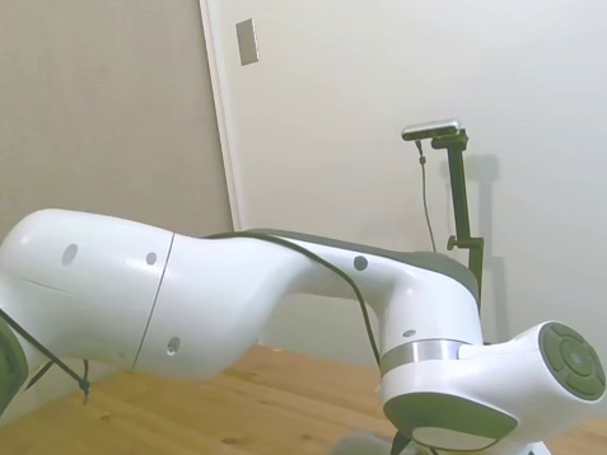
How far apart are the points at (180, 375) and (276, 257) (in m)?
0.12
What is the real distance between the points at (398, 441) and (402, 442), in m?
0.007
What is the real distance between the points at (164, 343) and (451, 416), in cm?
23.4
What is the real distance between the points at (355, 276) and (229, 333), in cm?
15.6
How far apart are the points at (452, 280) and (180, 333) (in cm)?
26.5
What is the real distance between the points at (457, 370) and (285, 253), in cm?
16.9
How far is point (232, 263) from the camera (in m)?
0.37
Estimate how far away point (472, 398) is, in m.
0.40
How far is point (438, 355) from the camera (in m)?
0.42
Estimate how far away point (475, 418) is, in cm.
40.2
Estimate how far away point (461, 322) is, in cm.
43.9
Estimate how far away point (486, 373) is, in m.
0.40
